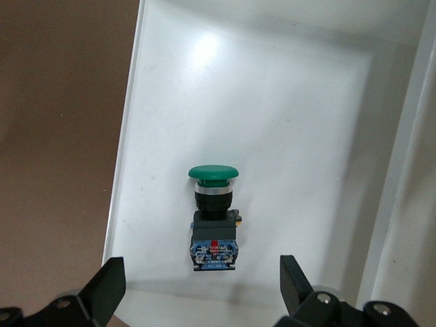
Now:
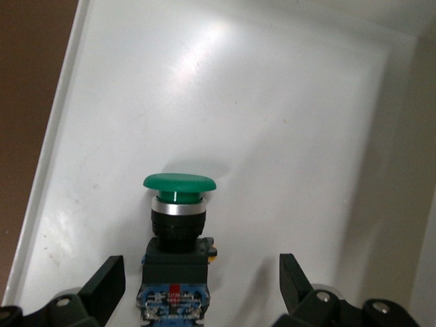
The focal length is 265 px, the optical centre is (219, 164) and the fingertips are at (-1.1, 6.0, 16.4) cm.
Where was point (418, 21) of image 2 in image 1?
[397, 31]
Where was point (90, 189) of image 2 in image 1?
[150, 179]
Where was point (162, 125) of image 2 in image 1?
[197, 129]
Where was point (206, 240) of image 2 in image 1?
[233, 211]
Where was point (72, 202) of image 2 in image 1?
[138, 189]
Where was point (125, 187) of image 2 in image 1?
[174, 175]
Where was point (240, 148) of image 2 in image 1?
[255, 142]
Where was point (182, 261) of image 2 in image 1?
[218, 225]
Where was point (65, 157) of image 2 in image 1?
[131, 158]
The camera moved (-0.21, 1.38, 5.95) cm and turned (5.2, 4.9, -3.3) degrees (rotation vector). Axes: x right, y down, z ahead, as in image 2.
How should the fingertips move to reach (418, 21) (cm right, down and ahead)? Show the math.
In image 1: (397, 31)
Lens distortion: small
Corrected for the turn = (397, 31) rotated by (-5.2, -4.9, 3.3) degrees = (366, 74)
Disparity in y = 74 - 21 = 53 px
Pixels from centre = 74 - 164 = -90 px
Depth = (focal length * move down - pixels from centre * move ahead) / disparity = (265 * 1.38 - (-90) * 5.95) / 53 = (365.7 - (-535.5)) / 53 = 901.2 / 53 = 17.0 cm
Right of the camera ~ 12.9 cm
Down from the camera ~ -9.3 cm
Offset = (right, down, depth) - fingertips = (12.9, -9.3, 17.0) - (-1.1, 6.0, 16.4) = (14.0, -15.3, 0.6) cm
Would closing now pinch that exact spot? no
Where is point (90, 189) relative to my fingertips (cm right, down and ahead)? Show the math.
In image 1: (150, 179)
Lens distortion: small
Corrected for the turn = (150, 179) rotated by (-5.2, -4.9, 3.3) degrees = (123, 199)
Disparity in x = 123 - 90 = 33 px
Pixels from centre = 123 - 219 = -96 px
Depth = (focal length * move right - pixels from centre * move ahead) / disparity = (265 * (-0.21) - (-96) * 5.95) / 33 = (-55.65 - (-571.2)) / 33 = 515.55 / 33 = 15.6 cm
Right of the camera = (x - centre x) * depth / focal length = (90 - 219) * 15.6 / 265 = -7.6 cm
Down from the camera = (y - centre y) * depth / focal length = (189 - 164) * 15.6 / 265 = 1.5 cm
Offset = (right, down, depth) - fingertips = (-7.6, 1.5, 15.6) - (-1.1, 6.0, 16.4) = (-6.5, -4.5, -0.8) cm
Would closing now pinch that exact spot? no
